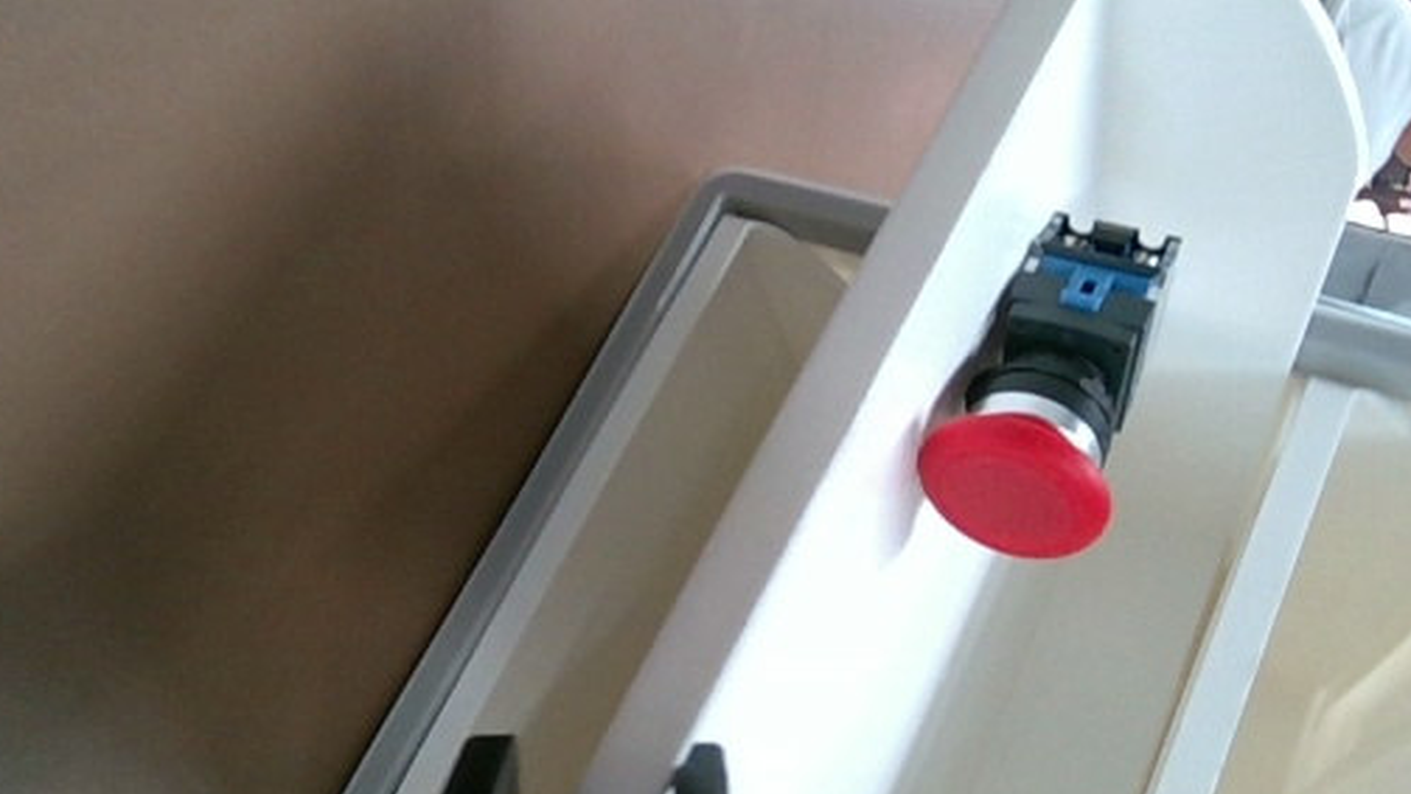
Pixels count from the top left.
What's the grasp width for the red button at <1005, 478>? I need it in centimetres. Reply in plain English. Something like 3.9 centimeters.
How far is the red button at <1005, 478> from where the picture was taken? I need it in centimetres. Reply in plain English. The red button at <1005, 478> sits about 21.4 centimeters away.
